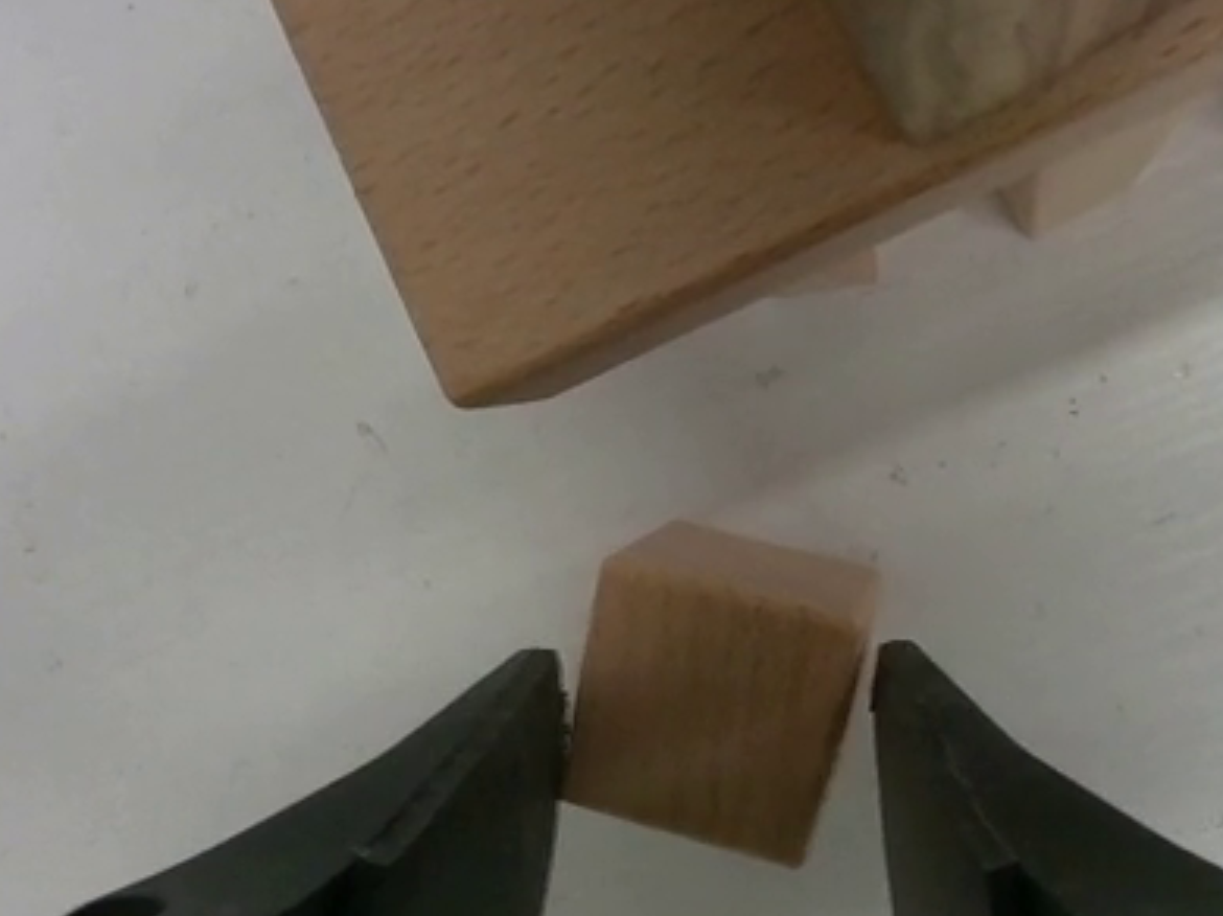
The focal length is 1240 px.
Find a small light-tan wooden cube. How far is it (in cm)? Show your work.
Pixel: (710, 716)
Endpoints: (682, 836), (751, 539)
Size in pixels = sqrt((751 - 682)**2 + (836 - 539)**2) = 305 px
True size ~ 3.6 cm
Depth = focal length * true size / size in pixels = 1240 * 3.6 / 305 = 14.6 cm
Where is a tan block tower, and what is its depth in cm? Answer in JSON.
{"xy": [663, 92], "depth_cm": 6.7}
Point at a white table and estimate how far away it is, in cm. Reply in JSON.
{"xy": [98, 378], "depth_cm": 18.0}
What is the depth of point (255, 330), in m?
0.173
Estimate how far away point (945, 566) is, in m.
0.158
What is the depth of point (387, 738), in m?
0.178
